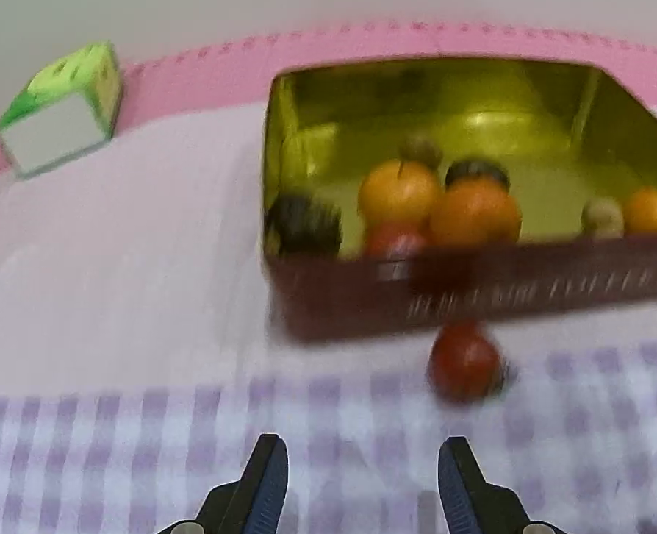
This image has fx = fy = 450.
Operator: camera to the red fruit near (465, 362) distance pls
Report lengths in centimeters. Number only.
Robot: 15.7
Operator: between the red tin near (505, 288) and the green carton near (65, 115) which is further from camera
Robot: green carton
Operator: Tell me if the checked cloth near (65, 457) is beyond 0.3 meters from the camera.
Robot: no
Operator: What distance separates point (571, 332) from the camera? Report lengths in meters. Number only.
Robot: 0.184
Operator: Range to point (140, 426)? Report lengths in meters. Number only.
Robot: 0.175
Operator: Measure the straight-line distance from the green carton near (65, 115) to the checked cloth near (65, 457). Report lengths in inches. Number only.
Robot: 11.0
